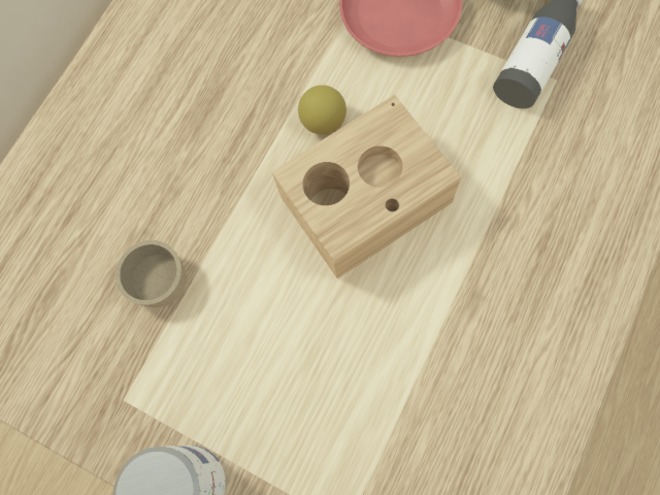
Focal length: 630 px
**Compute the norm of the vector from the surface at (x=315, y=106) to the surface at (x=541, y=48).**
approximately 25.8 cm

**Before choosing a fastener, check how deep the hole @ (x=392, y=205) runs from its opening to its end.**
approximately 2.2 cm

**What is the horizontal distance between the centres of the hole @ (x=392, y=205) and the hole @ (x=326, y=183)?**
approximately 7.1 cm

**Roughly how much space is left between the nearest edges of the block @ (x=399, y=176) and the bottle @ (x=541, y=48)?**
approximately 11.5 cm

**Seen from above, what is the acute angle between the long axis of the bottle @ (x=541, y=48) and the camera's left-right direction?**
approximately 59 deg

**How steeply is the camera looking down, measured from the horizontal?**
approximately 73 deg

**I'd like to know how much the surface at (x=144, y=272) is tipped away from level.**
approximately 0 deg

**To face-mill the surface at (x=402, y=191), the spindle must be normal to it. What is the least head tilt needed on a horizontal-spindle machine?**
approximately 90 deg

